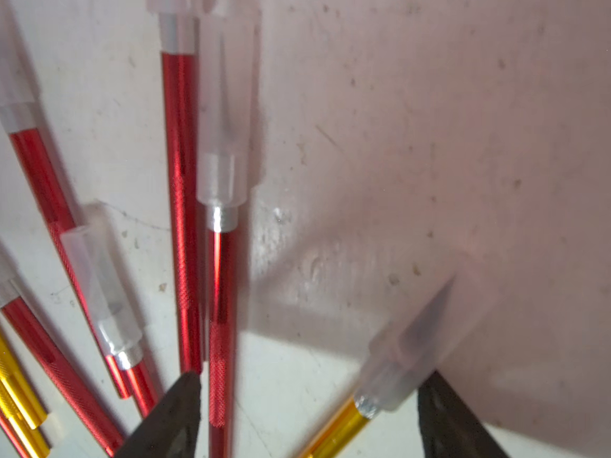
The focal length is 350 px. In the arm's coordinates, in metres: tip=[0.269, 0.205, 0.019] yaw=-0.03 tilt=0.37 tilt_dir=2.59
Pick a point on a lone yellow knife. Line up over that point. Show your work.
Lone yellow knife: at (331, 437)
Spot straight below the gripper: (326, 356)
Offset right in the image ≈ 0.003 m
Offset up in the image ≈ -0.025 m
Image right, in the arm's axes = (cos(yaw), sin(yaw)) = (cos(-0.03), sin(-0.03)) = (1.000, -0.030)
Image up, in the arm's axes = (-sin(yaw), cos(yaw)) = (0.030, 1.000)
Move = offset right · image right + offset up · image up = 0.003 · (1.000, -0.030) + (-0.025) · (0.030, 1.000) = (0.002, -0.025) m
Goal = tip + move = (0.269, 0.205) + (0.002, -0.025) = (0.271, 0.180) m
Length of the move = √(0.002² + (-0.025)²) = 0.025 m
Lined up before the move (within 0.02 m)? 0.025 ≥ 0.02, so no
